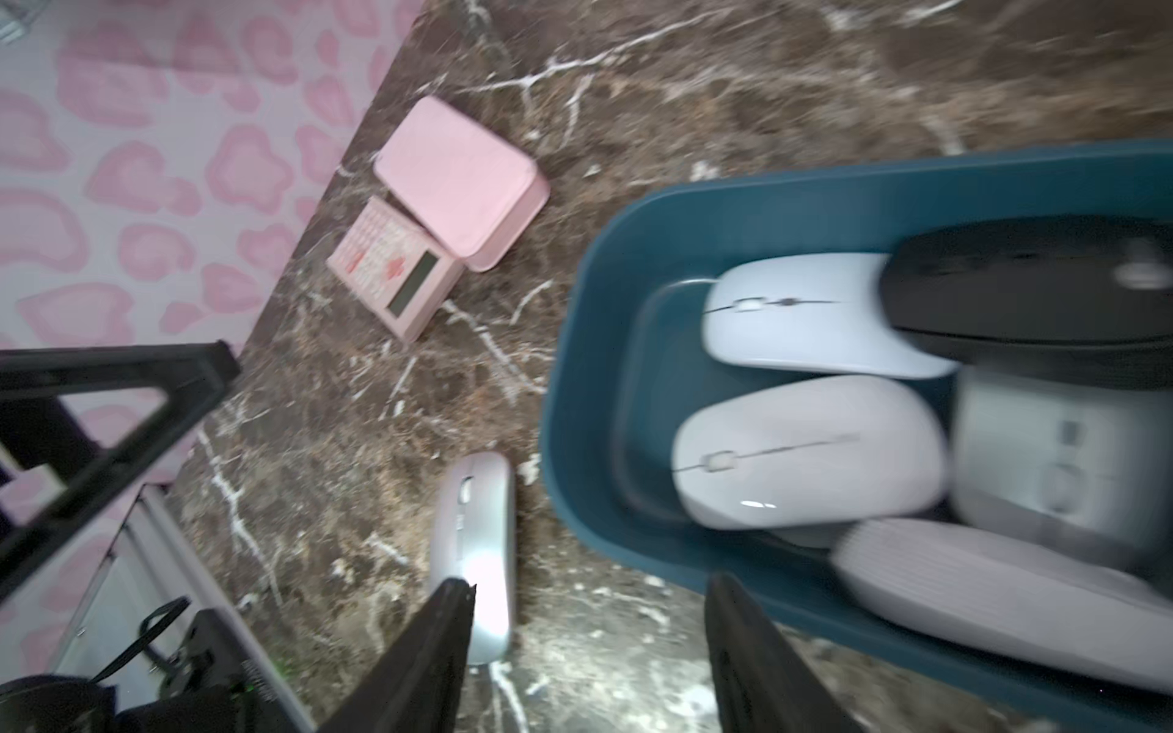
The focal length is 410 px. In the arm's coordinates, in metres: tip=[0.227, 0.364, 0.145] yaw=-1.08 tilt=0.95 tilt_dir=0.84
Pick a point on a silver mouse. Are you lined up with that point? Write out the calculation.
Silver mouse: pixel (474, 539)
Going straight down, the gripper lands at: (662, 586)
Error right in the image ~ -0.121 m
Error up in the image ~ 0.017 m
Image right, in the arm's axes = (cos(yaw), sin(yaw)) = (cos(-1.08), sin(-1.08)) = (0.471, -0.882)
Image up, in the arm's axes = (-sin(yaw), cos(yaw)) = (0.882, 0.471)
Move = error right * image right + error up * image up = -0.121 * (0.471, -0.882) + 0.017 * (0.882, 0.471) = (-0.042, 0.115) m
Target = tip + move = (0.227, 0.364) + (-0.042, 0.115) = (0.185, 0.479) m
Distance to move = sqrt((-0.042)**2 + 0.115**2) = 0.122 m
Lined up (within 0.02 m)? 0.122 >= 0.02, so no
